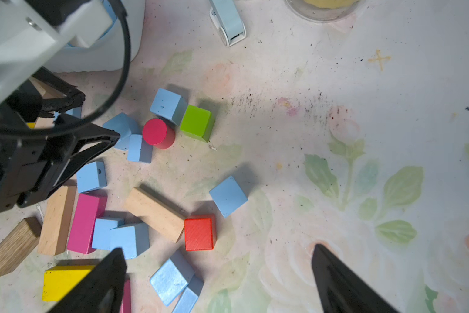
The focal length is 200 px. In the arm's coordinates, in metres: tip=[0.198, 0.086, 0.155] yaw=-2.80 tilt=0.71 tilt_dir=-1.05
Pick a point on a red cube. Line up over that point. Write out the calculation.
Red cube: pixel (200, 225)
Going straight down, the gripper lands at: (234, 215)
Offset right in the image ~ -0.033 m
Offset up in the image ~ -0.006 m
Image right, in the arm's axes = (cos(yaw), sin(yaw)) = (cos(-2.80), sin(-2.80)) = (-0.942, -0.335)
Image up, in the arm's axes = (-sin(yaw), cos(yaw)) = (0.335, -0.942)
Move = offset right * image right + offset up * image up = -0.033 * (-0.942, -0.335) + (-0.006) * (0.335, -0.942) = (0.029, 0.017) m
New position = tip + move = (0.198, 0.086) + (0.029, 0.017) = (0.227, 0.103) m
Length of the move = sqrt(0.029**2 + 0.017**2) = 0.034 m
Lined up already (within 0.02 m)? 0.034 >= 0.02, so no
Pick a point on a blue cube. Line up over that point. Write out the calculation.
Blue cube: pixel (228, 195)
Going straight down, the gripper lands at: (234, 215)
Offset right in the image ~ -0.004 m
Offset up in the image ~ 0.022 m
Image right, in the arm's axes = (cos(yaw), sin(yaw)) = (cos(-2.80), sin(-2.80)) = (-0.942, -0.335)
Image up, in the arm's axes = (-sin(yaw), cos(yaw)) = (0.335, -0.942)
Move = offset right * image right + offset up * image up = -0.004 * (-0.942, -0.335) + 0.022 * (0.335, -0.942) = (0.011, -0.019) m
New position = tip + move = (0.198, 0.086) + (0.011, -0.019) = (0.209, 0.067) m
Length of the move = sqrt(0.011**2 + (-0.019)**2) = 0.022 m
Lined up already (within 0.02 m)? 0.022 >= 0.02, so no
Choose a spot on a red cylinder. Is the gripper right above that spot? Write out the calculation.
Red cylinder: pixel (157, 132)
Going straight down, the gripper lands at: (234, 215)
Offset right in the image ~ -0.084 m
Offset up in the image ~ 0.086 m
Image right, in the arm's axes = (cos(yaw), sin(yaw)) = (cos(-2.80), sin(-2.80)) = (-0.942, -0.335)
Image up, in the arm's axes = (-sin(yaw), cos(yaw)) = (0.335, -0.942)
Move = offset right * image right + offset up * image up = -0.084 * (-0.942, -0.335) + 0.086 * (0.335, -0.942) = (0.108, -0.053) m
New position = tip + move = (0.198, 0.086) + (0.108, -0.053) = (0.306, 0.033) m
Length of the move = sqrt(0.108**2 + (-0.053)**2) = 0.120 m
Lined up (within 0.02 m)? 0.120 >= 0.02, so no
